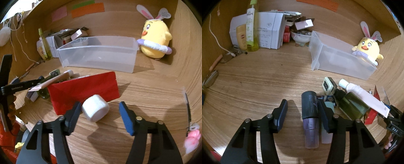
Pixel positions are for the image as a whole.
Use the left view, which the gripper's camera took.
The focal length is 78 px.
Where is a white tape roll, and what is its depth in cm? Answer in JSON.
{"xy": [95, 109], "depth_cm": 9.8}
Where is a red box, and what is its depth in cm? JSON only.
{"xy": [83, 90], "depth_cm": 13.1}
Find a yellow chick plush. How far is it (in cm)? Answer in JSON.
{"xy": [155, 41], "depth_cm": 18.7}
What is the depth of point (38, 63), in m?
0.384
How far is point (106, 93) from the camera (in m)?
0.144
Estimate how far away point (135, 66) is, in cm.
23.2
